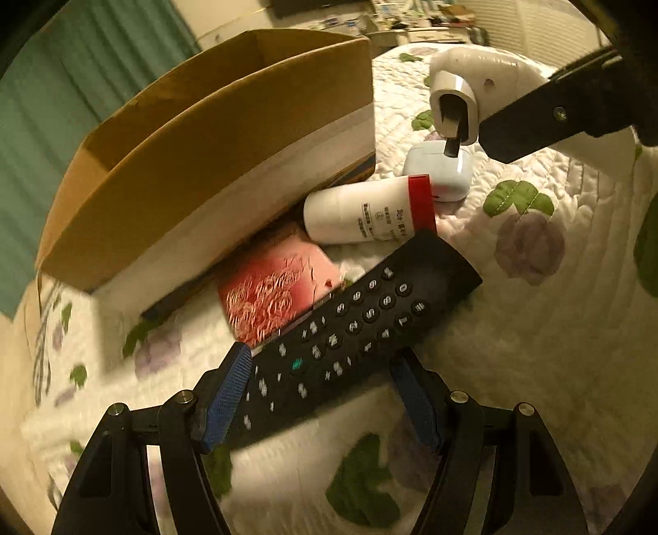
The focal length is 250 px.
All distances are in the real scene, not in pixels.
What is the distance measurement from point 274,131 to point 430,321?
11.3 centimetres

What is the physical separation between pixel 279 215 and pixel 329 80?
87mm

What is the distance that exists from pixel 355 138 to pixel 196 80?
7.64 inches

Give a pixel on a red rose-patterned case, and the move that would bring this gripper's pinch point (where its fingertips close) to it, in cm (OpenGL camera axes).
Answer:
[271,296], offset (-2.6, 2.7, -0.4)

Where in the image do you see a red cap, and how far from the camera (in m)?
(422,203), 0.109 m

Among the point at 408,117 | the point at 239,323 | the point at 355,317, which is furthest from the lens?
the point at 408,117

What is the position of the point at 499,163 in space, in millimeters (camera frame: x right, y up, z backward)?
(114, 75, -119)

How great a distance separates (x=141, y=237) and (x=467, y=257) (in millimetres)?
163

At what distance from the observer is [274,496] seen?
83 mm

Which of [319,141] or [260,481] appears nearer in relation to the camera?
[260,481]

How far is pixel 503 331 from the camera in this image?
0.287 ft

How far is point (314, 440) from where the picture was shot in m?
0.100

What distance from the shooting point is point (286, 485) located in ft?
0.284

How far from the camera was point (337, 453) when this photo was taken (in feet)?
0.305

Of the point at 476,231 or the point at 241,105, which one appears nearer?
the point at 241,105

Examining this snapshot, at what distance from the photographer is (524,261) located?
9.3cm

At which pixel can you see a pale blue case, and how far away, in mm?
(440, 170), 121 mm

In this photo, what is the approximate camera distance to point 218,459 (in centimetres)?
10.0

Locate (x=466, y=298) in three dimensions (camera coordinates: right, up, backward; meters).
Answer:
(0.067, -0.008, -0.102)

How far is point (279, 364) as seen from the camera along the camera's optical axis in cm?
11.4

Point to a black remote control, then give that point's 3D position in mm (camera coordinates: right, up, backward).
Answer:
(353,324), at (15, -19, -108)
